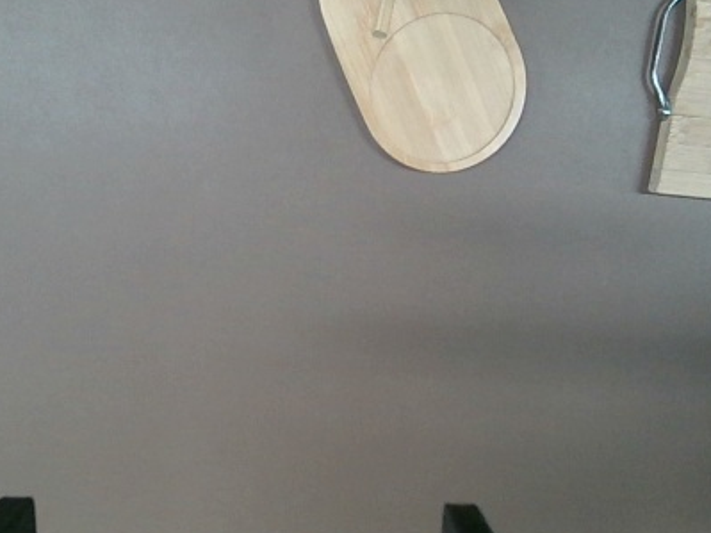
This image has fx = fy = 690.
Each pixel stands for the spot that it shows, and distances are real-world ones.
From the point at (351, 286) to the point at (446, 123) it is 16.0 cm.
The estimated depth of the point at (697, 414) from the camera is 66.9 cm.
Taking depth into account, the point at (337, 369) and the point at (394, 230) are 13.6 cm apart.
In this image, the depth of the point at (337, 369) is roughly 63.0 cm.
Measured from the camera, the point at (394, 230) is 61.1 cm away.
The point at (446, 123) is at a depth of 59.0 cm.
